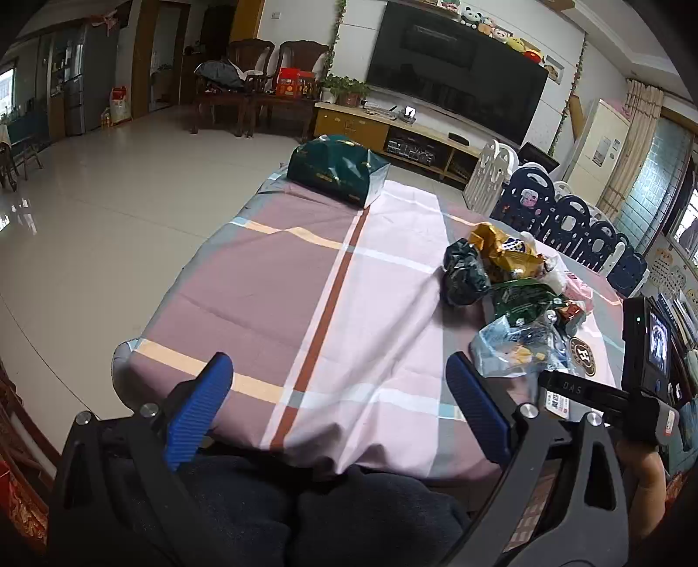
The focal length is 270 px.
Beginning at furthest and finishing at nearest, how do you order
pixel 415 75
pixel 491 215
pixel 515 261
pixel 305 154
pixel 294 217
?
pixel 415 75 > pixel 491 215 > pixel 305 154 > pixel 294 217 > pixel 515 261

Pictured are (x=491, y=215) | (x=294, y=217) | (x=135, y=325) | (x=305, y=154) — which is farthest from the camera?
(x=491, y=215)

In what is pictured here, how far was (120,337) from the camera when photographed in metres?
0.64

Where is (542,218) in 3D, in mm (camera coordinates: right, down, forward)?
(1278, -384, 1281)

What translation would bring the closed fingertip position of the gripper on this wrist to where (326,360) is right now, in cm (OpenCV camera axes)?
(-0.9, 3.2, 8.5)

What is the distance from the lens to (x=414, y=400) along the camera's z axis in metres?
0.20

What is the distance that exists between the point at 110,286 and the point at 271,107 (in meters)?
2.39

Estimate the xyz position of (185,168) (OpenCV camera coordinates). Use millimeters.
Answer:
(-1048, -766, 1507)

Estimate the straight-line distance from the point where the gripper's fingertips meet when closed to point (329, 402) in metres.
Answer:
0.08

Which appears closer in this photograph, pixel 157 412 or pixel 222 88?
pixel 157 412

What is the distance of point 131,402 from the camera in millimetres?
180

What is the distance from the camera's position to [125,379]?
16.8cm

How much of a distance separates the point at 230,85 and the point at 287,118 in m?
0.71

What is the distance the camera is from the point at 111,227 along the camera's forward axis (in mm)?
974

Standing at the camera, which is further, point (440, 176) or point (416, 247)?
point (440, 176)

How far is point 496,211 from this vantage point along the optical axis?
1381mm

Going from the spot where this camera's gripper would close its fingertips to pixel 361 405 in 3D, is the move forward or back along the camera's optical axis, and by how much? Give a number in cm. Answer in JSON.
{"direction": "forward", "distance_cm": 5.3}

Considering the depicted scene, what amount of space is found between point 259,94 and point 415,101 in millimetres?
1419

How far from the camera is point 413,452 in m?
0.17

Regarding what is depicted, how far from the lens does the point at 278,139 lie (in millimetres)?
2152

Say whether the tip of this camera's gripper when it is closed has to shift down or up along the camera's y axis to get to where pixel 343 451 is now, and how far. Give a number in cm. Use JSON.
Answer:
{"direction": "down", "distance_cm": 8.1}

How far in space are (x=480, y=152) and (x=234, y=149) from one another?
199.0 cm

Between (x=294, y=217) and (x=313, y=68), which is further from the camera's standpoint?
(x=313, y=68)

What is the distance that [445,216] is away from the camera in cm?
47.6

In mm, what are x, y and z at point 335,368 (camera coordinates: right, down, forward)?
(-2, 72, 211)

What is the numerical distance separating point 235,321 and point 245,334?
0.65 inches

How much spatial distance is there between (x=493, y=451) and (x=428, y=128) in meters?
2.70
